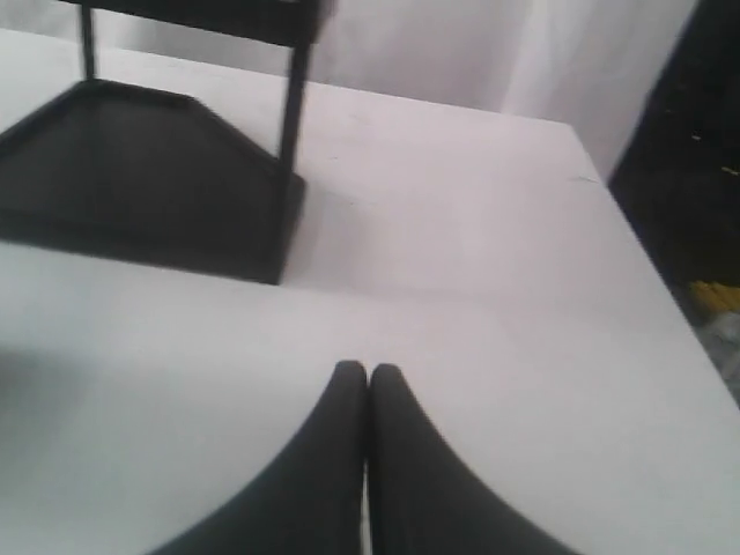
Prompt: How far is the table at pixel (486, 265) from me, looking through this camera?
A) 76 cm
B) 44 cm
Response: B)

Prompt: Measured from the camera, is pixel (208, 443) farther than pixel (291, 360)?
A) Yes
B) No
Response: B)

Prompt: What's the distance from my viewpoint to pixel (601, 224)?
A) 25 cm
B) 52 cm
Response: B)

Prompt: camera to pixel (735, 326) distance pls
A) 81 cm
B) 139 cm
C) 407 cm
D) 237 cm
Response: B)

Prompt: Check whether the distance from the camera to pixel (68, 327) exceeds 20 cm.
A) Yes
B) No
Response: A)

Prompt: depth from camera for pixel (38, 93)
A) 30 cm
B) 56 cm
Response: B)

Prompt: Taking depth into account, what's the distance between pixel (735, 326) and the table at pixel (486, 265)?
A) 124 cm
B) 264 cm
C) 59 cm
D) 28 cm
Response: A)

Prompt: Report the point-to-point distance between pixel (291, 360) and pixel (38, 93).
A) 4 cm
B) 9 cm
C) 42 cm
D) 19 cm
Response: C)

